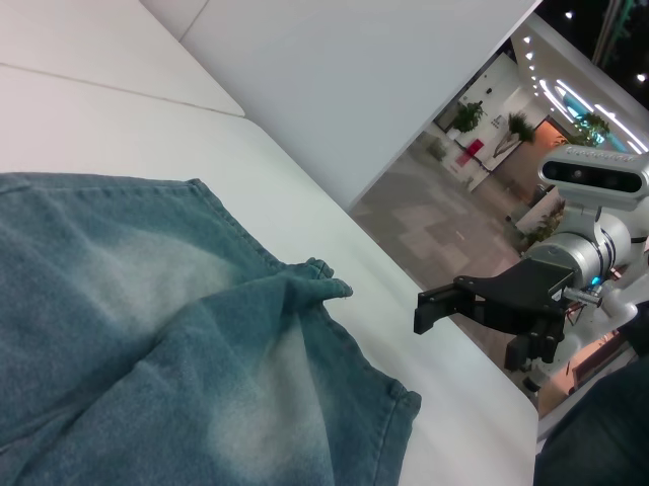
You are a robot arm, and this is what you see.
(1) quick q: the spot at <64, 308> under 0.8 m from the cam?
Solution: Yes.
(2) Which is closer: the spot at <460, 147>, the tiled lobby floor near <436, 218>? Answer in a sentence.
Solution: The tiled lobby floor near <436, 218> is closer.
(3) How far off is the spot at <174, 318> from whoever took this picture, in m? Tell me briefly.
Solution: 0.38 m, roughly.
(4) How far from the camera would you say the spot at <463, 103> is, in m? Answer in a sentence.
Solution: The camera is 5.62 m from the spot at <463, 103>.
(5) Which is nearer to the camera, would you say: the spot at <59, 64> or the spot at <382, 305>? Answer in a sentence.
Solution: I'd say the spot at <59, 64>.
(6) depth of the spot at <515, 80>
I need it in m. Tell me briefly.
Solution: Roughly 5.48 m from the viewpoint.
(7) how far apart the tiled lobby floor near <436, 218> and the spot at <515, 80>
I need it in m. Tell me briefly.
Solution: Looks like 1.82 m.
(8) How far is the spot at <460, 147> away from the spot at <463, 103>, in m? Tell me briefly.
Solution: Close to 0.39 m.
